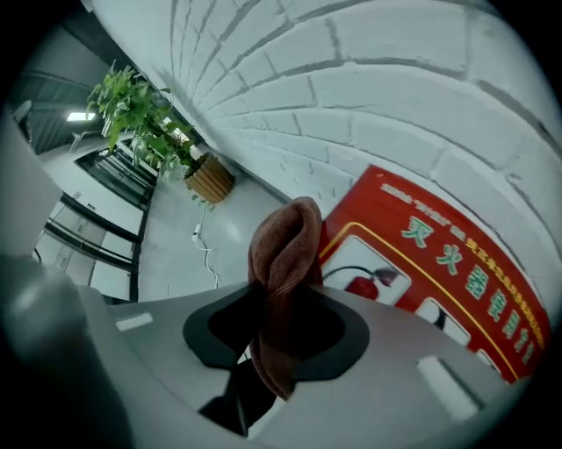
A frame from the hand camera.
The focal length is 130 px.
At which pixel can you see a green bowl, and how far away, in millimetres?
not visible

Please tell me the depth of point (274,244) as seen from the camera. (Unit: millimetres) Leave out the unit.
97

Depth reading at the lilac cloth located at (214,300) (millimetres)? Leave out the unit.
not in the image

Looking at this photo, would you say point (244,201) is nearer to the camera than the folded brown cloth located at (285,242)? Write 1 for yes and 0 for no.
0

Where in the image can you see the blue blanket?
no blue blanket visible

